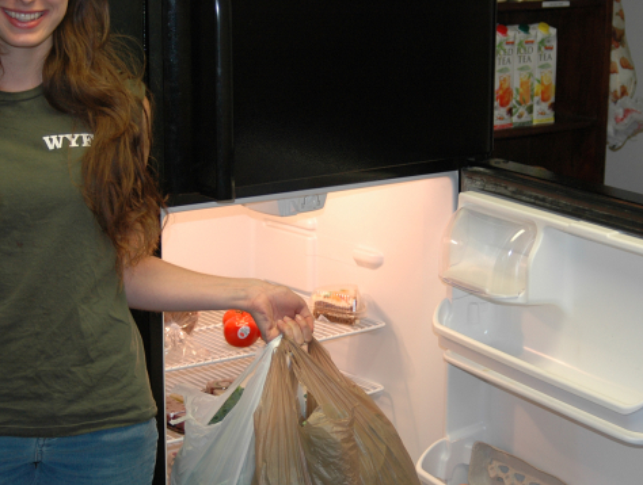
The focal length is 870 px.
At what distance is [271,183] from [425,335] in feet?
1.96

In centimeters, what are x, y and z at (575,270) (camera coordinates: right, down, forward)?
(43, 5, 150)

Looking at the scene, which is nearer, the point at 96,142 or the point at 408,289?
the point at 96,142

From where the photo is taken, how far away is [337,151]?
1.46 m

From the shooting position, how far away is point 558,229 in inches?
56.1

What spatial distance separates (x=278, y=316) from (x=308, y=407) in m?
0.17

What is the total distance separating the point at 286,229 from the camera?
87.7 inches

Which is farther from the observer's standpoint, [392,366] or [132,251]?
[392,366]

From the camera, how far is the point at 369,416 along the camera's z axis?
4.72ft

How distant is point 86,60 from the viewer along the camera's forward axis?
1.19 metres

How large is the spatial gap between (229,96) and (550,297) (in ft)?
2.15

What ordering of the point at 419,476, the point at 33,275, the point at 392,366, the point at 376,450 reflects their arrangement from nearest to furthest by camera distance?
the point at 33,275 → the point at 376,450 → the point at 419,476 → the point at 392,366

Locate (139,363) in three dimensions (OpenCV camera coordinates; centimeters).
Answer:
(-26, 18, 126)

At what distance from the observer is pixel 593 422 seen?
4.37 feet

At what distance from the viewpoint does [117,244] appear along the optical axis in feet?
3.96

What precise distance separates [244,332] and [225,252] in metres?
0.46

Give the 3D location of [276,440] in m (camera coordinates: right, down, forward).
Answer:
(-0.07, 0.31, 1.35)

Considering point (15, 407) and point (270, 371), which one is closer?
point (15, 407)

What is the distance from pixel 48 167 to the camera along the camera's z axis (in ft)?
3.72

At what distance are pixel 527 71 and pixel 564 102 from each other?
0.30 metres

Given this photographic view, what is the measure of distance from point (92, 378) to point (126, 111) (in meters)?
0.37

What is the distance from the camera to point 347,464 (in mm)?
1343

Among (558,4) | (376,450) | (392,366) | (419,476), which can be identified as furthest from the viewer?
(558,4)
